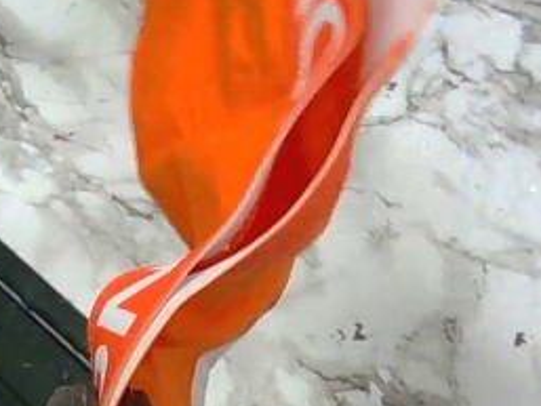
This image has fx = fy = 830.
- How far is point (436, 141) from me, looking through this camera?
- Approximately 46.5cm
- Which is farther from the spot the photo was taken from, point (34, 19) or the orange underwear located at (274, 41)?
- Point (34, 19)
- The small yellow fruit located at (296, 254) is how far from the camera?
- I don't see a small yellow fruit.
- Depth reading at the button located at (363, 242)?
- I can't tell, because I don't see any button.
